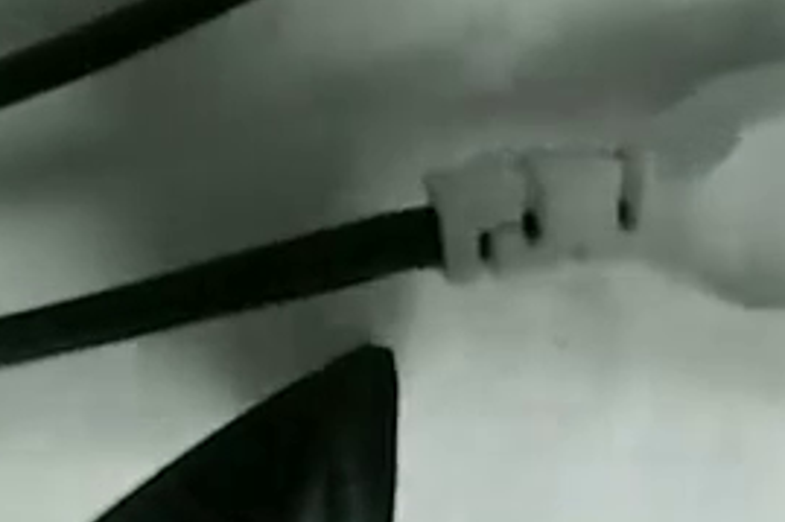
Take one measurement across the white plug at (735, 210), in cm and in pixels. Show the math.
True size ≈ 2.1 cm
Endpoints: (735, 74), (735, 298)
Size in pixels = 298 - 74 = 224 px
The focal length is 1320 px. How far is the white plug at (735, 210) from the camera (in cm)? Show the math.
Distance = focal length · true size / size in pixels = 1320 · 2.1 / 224 = 12.4 cm
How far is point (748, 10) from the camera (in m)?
0.12
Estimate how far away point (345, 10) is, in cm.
10.9
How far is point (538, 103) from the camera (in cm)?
11.6
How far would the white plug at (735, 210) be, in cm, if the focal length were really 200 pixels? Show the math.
Distance = focal length · true size / size in pixels = 200 · 2.1 / 224 = 1.9 cm
